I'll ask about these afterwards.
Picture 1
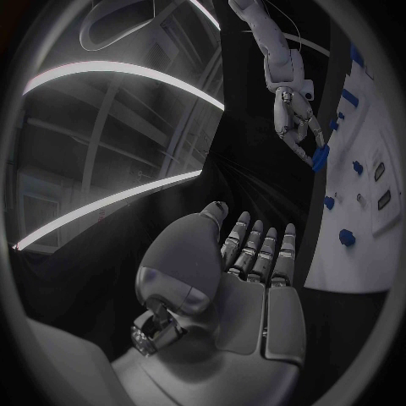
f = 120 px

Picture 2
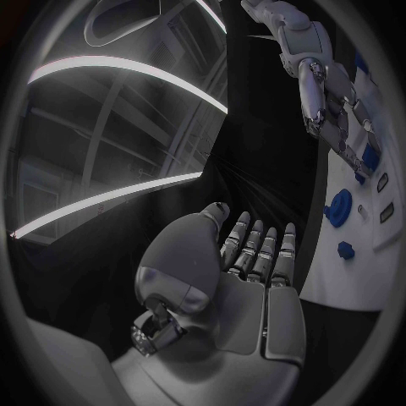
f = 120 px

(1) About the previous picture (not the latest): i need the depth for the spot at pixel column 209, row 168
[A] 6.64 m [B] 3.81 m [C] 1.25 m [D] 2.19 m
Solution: C
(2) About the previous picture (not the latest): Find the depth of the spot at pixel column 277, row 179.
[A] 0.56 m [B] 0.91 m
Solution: B
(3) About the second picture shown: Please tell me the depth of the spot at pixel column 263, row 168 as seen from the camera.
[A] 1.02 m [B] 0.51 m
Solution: A
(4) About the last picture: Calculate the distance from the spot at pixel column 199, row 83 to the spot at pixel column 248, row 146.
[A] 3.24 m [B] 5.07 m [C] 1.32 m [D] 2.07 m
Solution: D
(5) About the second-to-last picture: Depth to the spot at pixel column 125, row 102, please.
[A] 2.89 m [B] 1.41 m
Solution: B
